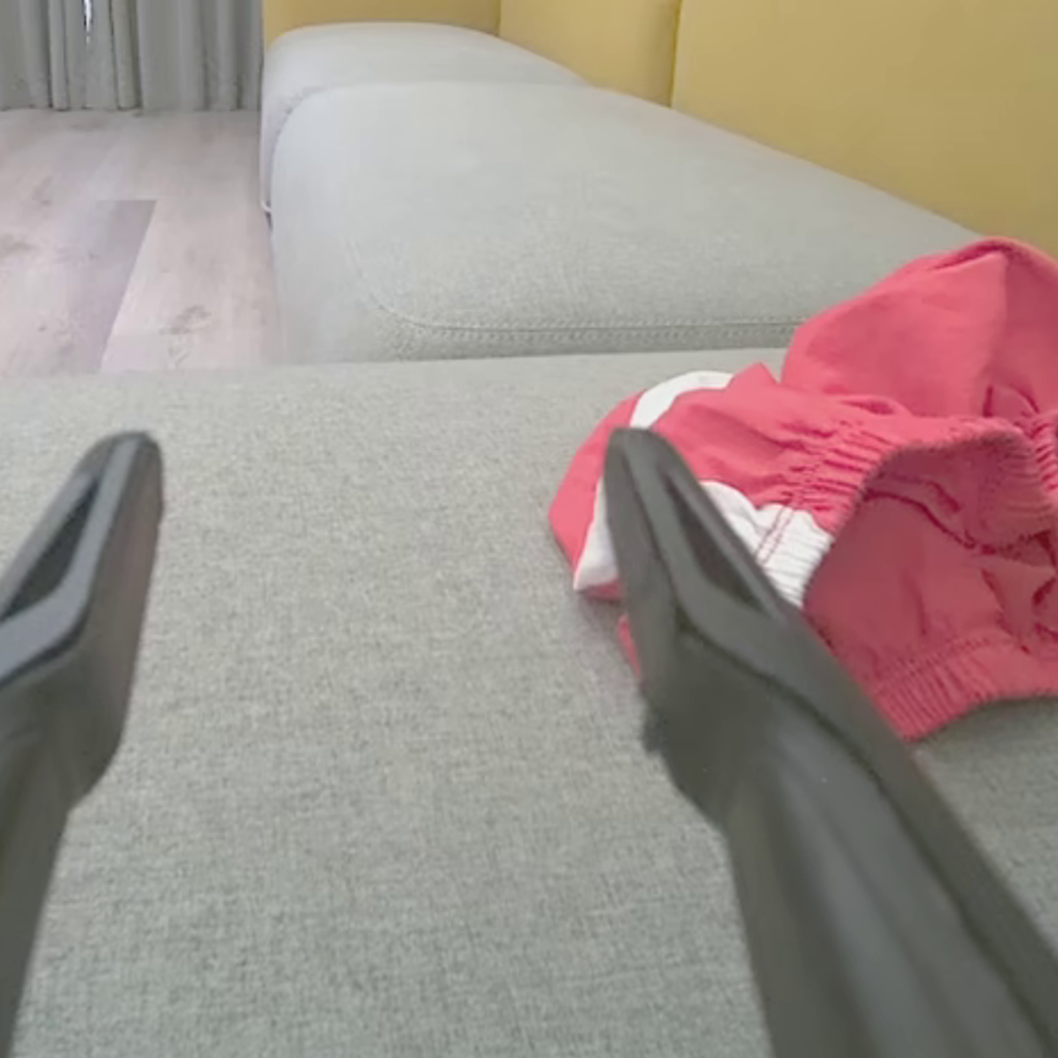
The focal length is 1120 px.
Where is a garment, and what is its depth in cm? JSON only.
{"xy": [977, 483], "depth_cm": 27.5}
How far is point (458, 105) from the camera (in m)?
1.405
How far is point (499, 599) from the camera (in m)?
0.324
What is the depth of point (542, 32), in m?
2.381
